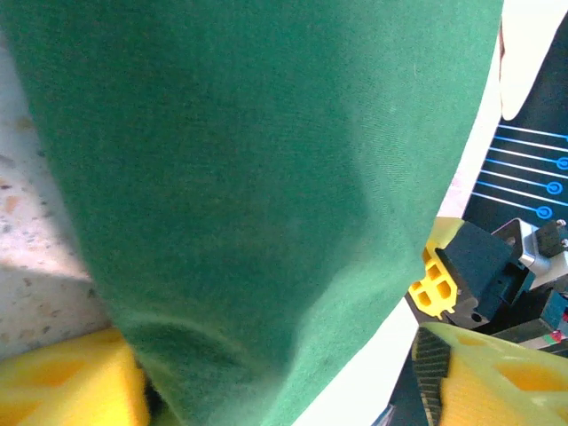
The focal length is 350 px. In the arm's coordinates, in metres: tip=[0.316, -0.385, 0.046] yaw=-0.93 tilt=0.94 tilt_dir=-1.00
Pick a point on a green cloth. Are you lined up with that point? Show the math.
Green cloth: at (253, 154)
Going straight down, the gripper lands at: (273, 330)
Error right in the picture ≈ 0.007 m (measured in the arm's xy plane; from this camera angle, the point appears left of the landing spot)
Error up in the picture ≈ 0.047 m
Picture right, in the arm's axes = (cos(yaw), sin(yaw)) = (cos(-0.93), sin(-0.93)) = (0.598, -0.802)
Picture up, in the arm's axes = (-sin(yaw), cos(yaw)) = (0.802, 0.598)
Move = error right × picture right + error up × picture up = 0.007 × (0.598, -0.802) + 0.047 × (0.802, 0.598) = (0.042, 0.022) m
Goal = tip + move = (0.316, -0.385) + (0.042, 0.022) = (0.358, -0.363) m
Length of the move = √(0.042² + 0.022²) = 0.047 m
Lined up (within 0.02 m)? 0.047 ≥ 0.02, so no
